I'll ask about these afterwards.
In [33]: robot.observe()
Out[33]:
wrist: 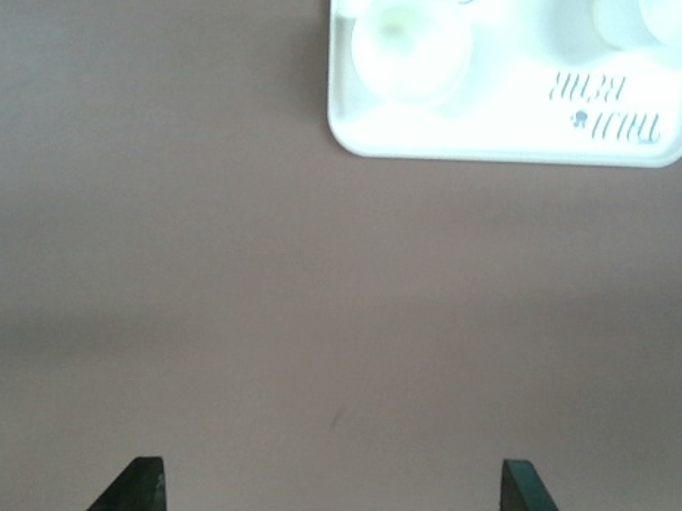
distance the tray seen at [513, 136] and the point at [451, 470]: 310 millimeters.
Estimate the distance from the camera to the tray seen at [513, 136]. 468 millimeters.
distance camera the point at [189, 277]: 468 millimeters.
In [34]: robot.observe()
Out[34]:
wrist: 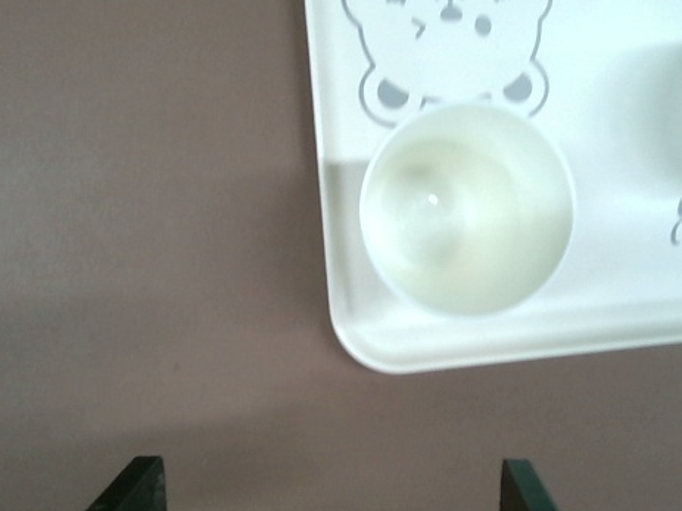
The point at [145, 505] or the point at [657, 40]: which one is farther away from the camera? The point at [657, 40].
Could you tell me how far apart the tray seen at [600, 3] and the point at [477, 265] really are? 147 millimeters.
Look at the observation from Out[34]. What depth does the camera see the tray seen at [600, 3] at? 283 millimeters.
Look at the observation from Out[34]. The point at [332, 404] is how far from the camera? 277 millimeters.
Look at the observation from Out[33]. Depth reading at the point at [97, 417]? 486 millimeters.
